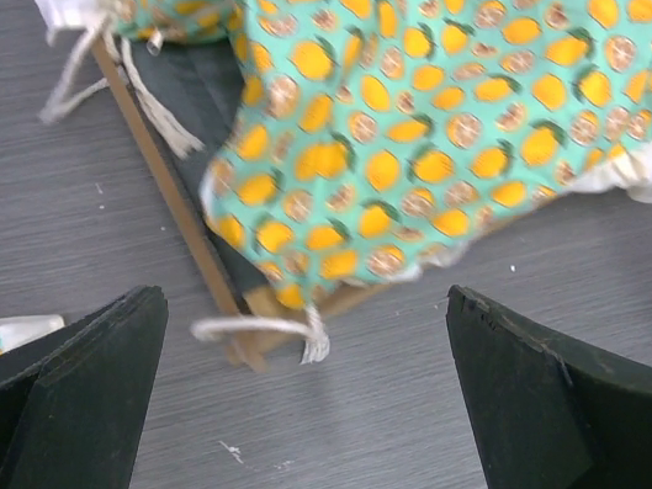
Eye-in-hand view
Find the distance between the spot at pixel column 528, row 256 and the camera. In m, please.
0.431 metres
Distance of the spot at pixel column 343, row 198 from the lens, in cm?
26.5 centimetres
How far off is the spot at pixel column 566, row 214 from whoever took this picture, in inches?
17.6 inches
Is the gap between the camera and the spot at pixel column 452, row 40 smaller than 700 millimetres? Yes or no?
yes
